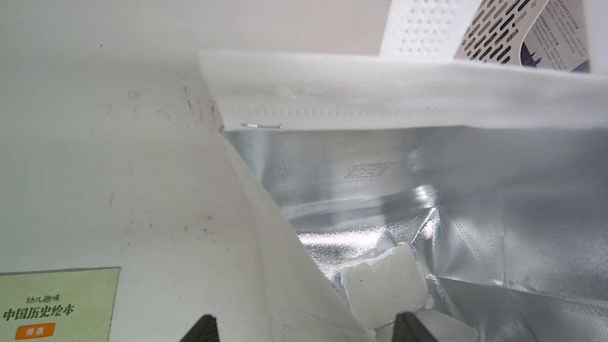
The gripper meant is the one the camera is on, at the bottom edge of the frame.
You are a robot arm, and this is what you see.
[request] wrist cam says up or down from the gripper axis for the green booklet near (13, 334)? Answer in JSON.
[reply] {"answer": "down"}
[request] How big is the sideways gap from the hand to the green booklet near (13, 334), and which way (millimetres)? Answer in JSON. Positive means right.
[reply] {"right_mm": -268}
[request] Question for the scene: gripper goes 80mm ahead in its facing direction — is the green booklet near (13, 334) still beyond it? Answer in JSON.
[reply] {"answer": true}
